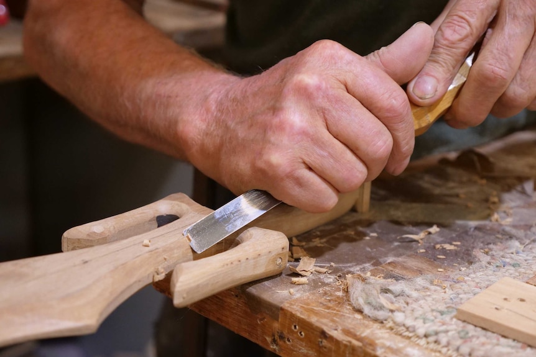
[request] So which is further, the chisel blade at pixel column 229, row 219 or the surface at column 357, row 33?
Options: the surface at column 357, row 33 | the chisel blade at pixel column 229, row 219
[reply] the surface at column 357, row 33
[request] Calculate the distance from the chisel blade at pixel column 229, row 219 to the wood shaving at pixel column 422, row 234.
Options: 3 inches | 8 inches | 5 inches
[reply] 5 inches
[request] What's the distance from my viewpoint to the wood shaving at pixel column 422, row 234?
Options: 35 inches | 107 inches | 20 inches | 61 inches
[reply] 20 inches
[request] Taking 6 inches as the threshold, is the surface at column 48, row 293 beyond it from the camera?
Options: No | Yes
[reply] Yes
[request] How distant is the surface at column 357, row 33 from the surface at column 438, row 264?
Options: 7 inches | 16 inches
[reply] 7 inches
